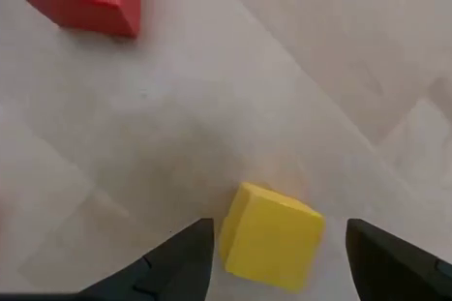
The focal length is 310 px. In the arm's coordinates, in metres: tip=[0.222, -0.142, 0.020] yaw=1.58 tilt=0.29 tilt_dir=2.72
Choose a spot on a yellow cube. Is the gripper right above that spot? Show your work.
Yellow cube: at (270, 237)
Spot straight below the gripper: (279, 228)
Offset right in the image ≈ -0.003 m
Offset up in the image ≈ -0.003 m
Image right, in the arm's axes = (cos(yaw), sin(yaw)) = (cos(1.58), sin(1.58)) = (-0.009, 1.000)
Image up, in the arm's axes = (-sin(yaw), cos(yaw)) = (-1.000, -0.009)
Move = offset right × image right + offset up × image up = -0.003 × (-0.009, 1.000) + (-0.003) × (-1.000, -0.009) = (0.003, -0.003) m
Goal = tip + move = (0.222, -0.142) + (0.003, -0.003) = (0.225, -0.145) m
Distance to move = √(0.003² + (-0.003)²) = 0.004 m
Lined up (within 0.02 m)? 0.004 < 0.02, so yes
